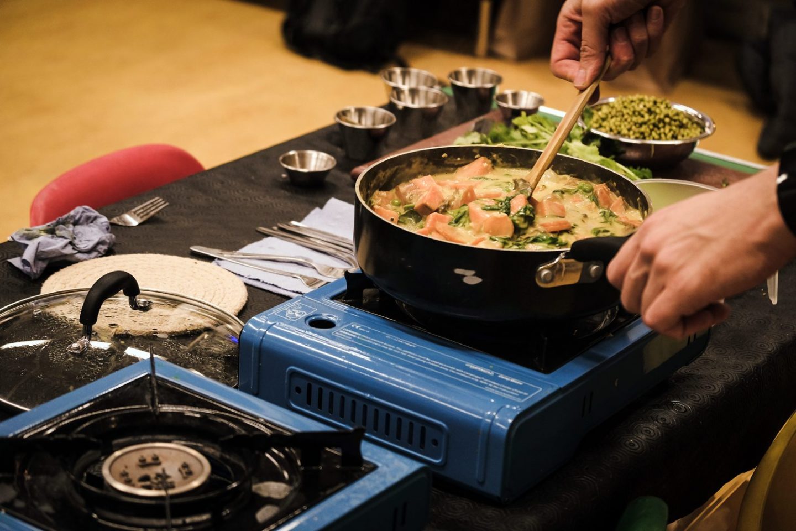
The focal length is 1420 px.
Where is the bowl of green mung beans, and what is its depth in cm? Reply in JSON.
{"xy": [647, 130], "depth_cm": 179.2}
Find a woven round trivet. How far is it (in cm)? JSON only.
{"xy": [155, 279], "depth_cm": 146.1}
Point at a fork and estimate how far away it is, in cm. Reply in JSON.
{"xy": [278, 258], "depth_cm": 153.8}
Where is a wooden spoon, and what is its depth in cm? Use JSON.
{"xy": [564, 128], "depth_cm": 131.6}
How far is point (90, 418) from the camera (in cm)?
108.6
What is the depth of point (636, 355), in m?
1.25
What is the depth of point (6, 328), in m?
1.28
